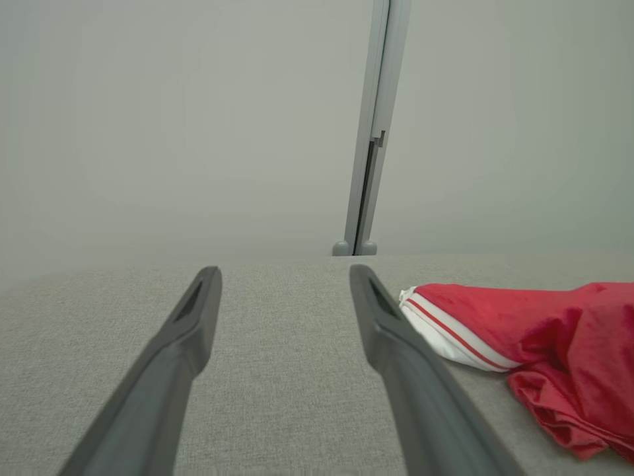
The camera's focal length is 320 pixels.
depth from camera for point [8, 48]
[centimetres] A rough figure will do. Approx. 53 cm.
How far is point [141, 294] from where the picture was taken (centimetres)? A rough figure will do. Approx. 36 cm.
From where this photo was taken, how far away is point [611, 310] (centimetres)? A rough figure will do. Approx. 21 cm.
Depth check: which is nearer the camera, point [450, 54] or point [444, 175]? Point [450, 54].
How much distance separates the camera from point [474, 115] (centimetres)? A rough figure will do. Approx. 74 cm.
